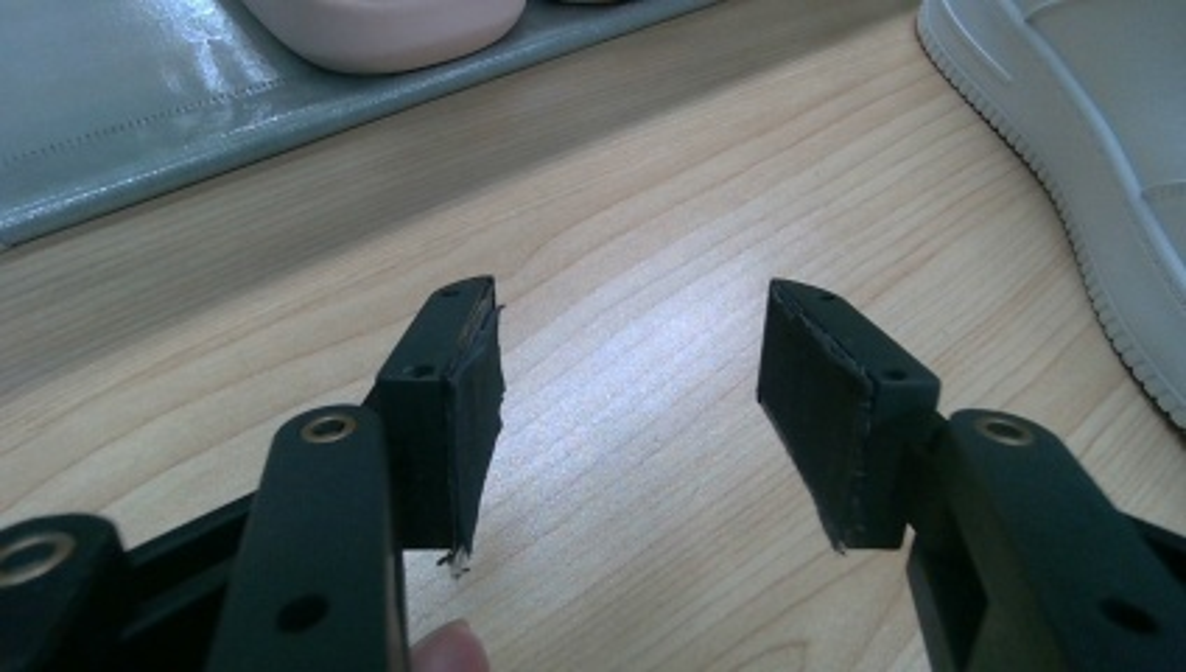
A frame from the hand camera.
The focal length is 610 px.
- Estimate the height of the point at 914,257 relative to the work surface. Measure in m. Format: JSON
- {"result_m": 0.000}
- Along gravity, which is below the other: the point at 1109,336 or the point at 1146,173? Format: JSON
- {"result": "point at 1109,336"}
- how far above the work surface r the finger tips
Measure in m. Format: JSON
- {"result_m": 0.060}
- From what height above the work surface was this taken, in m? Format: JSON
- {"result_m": 0.149}
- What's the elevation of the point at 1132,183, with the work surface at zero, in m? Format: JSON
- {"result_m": 0.031}
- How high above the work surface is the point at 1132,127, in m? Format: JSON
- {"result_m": 0.039}
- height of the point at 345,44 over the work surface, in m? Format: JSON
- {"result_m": 0.022}
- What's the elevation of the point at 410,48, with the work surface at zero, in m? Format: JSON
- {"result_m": 0.021}
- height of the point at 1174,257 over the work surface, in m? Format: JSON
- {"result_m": 0.029}
